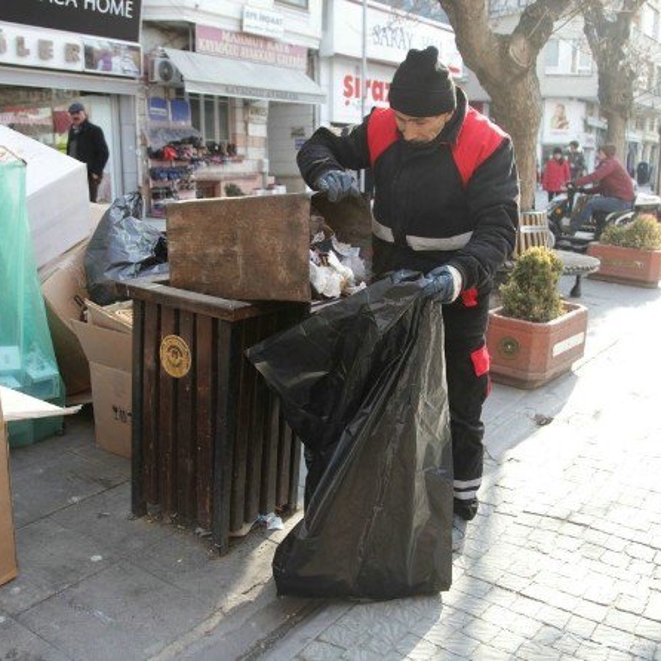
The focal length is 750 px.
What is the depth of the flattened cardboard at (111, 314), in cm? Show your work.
Endpoints: (84, 315), (132, 316)
Actual size ≈ 25.0 cm
Size in the image = √((132 - 84)² + (316 - 315)²) = 48 px
Distance from the camera = focal length × actual size / size in the image = 750 × 25.0 / 48 = 390.6 cm
